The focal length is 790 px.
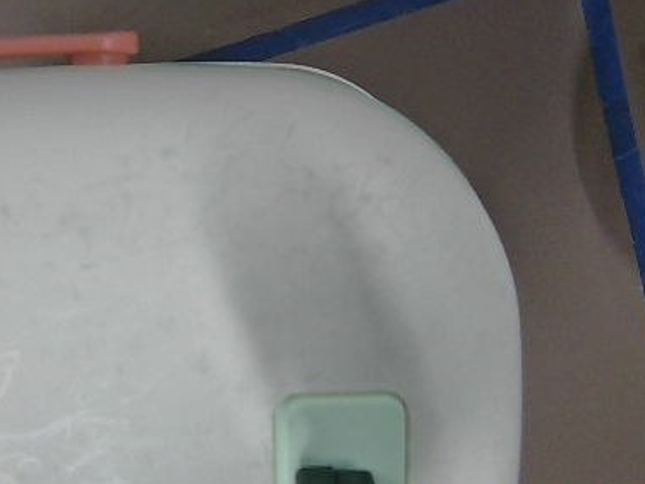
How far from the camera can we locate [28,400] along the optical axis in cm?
15.4

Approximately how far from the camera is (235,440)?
157 mm

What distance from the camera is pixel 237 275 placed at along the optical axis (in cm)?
15.0

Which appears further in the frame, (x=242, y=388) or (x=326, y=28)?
(x=326, y=28)

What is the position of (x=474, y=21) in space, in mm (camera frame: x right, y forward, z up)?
(60, 314, 87)

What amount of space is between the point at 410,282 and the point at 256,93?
1.85 inches

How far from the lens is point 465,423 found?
0.160 meters

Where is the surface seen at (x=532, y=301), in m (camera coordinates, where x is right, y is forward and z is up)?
(0.089, 0.344, -0.025)

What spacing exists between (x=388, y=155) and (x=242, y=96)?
30 mm

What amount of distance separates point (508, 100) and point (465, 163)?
0.099ft

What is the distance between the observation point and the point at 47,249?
0.149 meters

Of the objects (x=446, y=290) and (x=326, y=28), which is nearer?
(x=446, y=290)

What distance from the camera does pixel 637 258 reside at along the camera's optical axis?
33.9 cm

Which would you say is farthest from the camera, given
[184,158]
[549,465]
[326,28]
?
[549,465]

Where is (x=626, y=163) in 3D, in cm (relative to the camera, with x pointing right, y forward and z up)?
(12.3, 32.8, 3.2)

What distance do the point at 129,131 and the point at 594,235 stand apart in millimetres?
241

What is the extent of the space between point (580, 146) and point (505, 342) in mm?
189

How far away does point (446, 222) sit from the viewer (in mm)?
154

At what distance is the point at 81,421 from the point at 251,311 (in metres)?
0.041

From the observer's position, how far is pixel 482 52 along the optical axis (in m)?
0.318

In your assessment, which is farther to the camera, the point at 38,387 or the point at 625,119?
the point at 625,119

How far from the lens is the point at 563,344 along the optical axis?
34.9 centimetres

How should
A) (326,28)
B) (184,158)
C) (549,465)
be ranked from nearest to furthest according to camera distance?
1. (184,158)
2. (326,28)
3. (549,465)
